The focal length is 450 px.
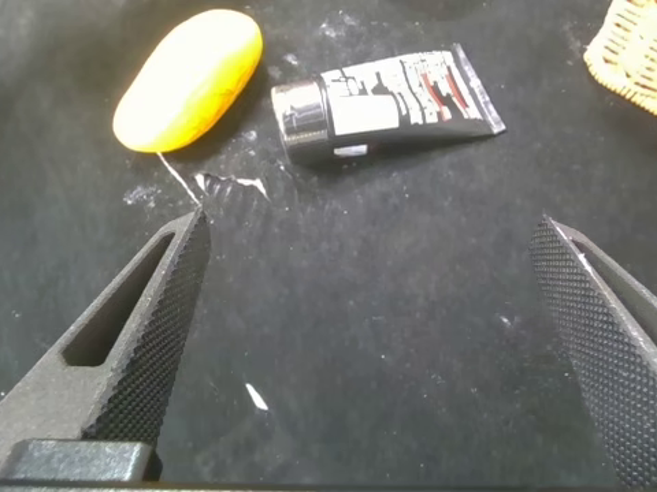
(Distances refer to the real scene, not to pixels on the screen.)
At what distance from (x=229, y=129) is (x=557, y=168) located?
0.705 feet

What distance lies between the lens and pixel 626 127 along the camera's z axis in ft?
0.797

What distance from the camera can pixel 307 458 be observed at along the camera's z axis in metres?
0.223

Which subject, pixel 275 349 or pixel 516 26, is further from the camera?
pixel 516 26

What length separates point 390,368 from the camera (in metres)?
0.229

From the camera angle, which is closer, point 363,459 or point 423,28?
point 363,459

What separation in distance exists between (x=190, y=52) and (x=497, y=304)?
0.244 metres

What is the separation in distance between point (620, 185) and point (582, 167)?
0.069ft

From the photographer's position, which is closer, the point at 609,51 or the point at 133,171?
the point at 609,51

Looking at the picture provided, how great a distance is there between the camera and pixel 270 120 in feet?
1.021

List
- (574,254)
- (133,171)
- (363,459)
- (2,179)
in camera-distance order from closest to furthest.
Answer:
(574,254), (363,459), (133,171), (2,179)

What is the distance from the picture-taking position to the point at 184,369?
0.258m

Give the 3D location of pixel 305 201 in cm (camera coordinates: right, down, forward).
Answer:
(-1.4, -2.8, 28.0)

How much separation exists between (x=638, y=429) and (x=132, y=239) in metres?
0.293

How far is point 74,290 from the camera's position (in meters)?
0.297

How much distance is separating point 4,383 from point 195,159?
0.191 meters

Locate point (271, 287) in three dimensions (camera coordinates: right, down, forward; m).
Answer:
(-0.033, 0.025, 0.263)

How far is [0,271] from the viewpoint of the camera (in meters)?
0.323

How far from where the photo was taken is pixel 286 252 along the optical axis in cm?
27.0

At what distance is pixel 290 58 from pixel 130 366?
296mm

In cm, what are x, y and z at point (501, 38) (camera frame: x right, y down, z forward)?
(11.3, -13.5, 28.7)

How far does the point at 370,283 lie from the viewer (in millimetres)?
249

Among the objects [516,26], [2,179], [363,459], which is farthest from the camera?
[2,179]
